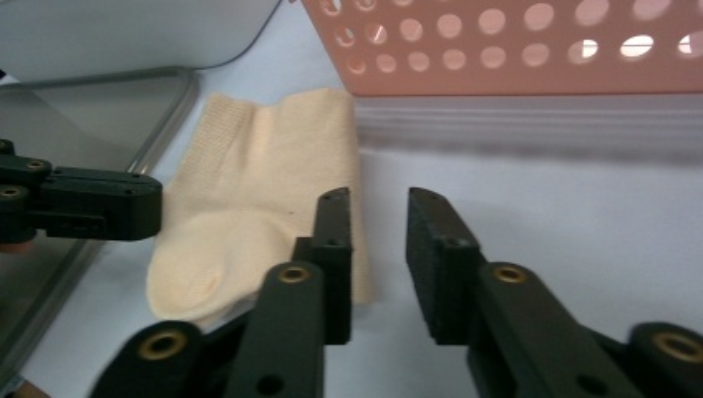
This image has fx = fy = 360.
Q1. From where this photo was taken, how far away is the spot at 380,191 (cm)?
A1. 15.2 centimeters

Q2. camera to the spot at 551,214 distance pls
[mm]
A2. 123 millimeters

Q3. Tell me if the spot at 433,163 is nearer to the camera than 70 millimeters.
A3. no

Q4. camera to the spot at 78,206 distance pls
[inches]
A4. 5.3 inches

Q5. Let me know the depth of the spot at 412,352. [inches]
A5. 4.5 inches

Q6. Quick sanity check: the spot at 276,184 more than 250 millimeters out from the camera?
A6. no

